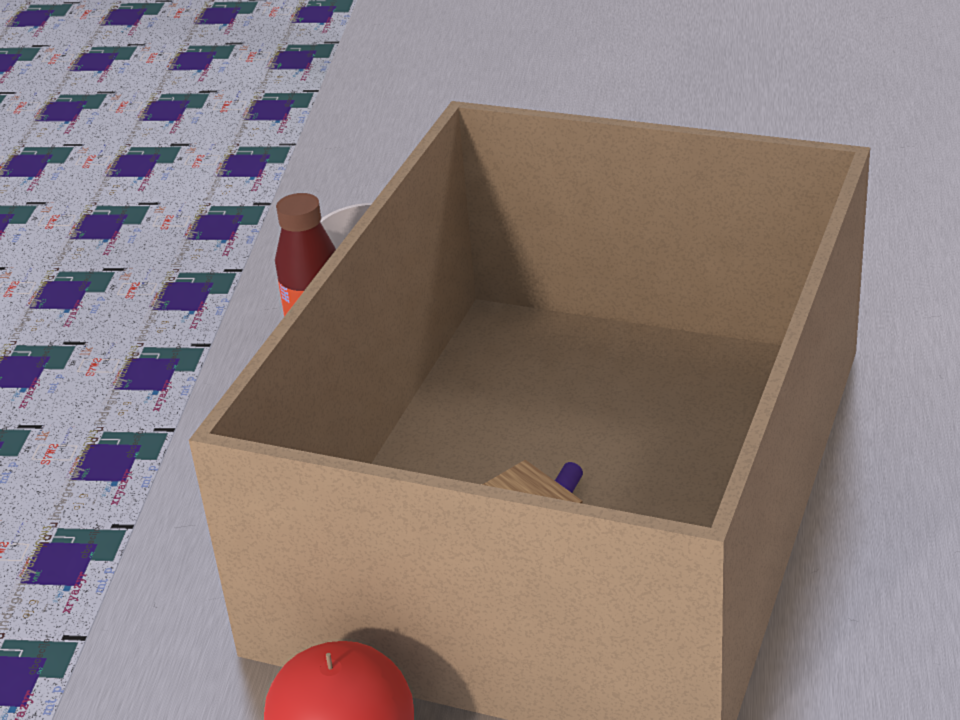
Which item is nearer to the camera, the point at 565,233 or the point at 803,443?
the point at 803,443

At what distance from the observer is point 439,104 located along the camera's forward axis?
1592 mm

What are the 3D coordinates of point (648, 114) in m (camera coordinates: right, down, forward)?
(0.152, -0.222, 1.547)

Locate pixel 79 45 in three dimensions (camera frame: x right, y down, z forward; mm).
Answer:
(-756, -594, 3228)

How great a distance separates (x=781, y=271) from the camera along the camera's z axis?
1.210 meters

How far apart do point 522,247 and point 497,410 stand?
0.139 m

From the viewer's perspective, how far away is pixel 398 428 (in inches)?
47.36

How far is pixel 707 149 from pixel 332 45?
2.066 metres

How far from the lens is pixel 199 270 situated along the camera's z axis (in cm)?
256.5

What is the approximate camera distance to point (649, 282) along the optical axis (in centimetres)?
125.7

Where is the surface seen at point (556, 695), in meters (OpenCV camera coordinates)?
(0.043, 0.188, 0.956)

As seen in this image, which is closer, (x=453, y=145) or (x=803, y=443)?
(x=803, y=443)

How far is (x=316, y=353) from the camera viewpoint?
1061 millimetres

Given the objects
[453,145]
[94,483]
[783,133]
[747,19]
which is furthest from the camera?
[94,483]

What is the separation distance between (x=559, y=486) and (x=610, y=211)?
0.259 metres

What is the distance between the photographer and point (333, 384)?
3.586 ft

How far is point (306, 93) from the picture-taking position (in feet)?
9.847

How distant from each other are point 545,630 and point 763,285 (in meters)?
0.394

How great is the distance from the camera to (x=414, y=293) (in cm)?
120.1

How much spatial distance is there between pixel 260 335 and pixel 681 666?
523 millimetres

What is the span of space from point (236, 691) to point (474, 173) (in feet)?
1.422

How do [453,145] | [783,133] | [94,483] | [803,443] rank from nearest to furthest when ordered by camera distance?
[803,443] < [453,145] < [783,133] < [94,483]
